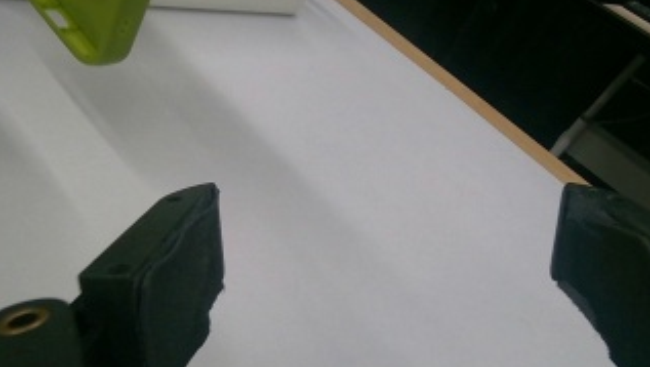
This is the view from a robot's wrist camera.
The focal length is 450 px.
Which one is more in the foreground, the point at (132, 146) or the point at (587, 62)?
the point at (132, 146)
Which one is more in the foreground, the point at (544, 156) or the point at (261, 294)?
the point at (261, 294)
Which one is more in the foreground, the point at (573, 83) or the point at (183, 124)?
the point at (183, 124)
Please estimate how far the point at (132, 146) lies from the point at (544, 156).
approximately 43.5 cm
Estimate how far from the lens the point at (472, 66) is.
approximately 163.5 cm
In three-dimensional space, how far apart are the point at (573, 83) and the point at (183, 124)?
approximately 163.9 cm
